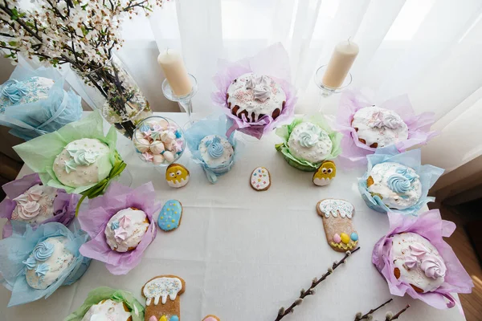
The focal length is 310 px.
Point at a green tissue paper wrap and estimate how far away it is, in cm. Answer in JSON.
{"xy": [58, 142], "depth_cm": 58.0}
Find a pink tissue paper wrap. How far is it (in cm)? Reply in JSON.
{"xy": [435, 237], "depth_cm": 56.0}
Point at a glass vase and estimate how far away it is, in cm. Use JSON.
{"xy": [116, 96], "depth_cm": 61.2}
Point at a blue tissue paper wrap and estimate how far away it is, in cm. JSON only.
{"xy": [406, 161], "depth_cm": 62.7}
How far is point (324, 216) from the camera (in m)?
0.638
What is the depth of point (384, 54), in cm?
75.8
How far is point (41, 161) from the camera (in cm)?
56.8
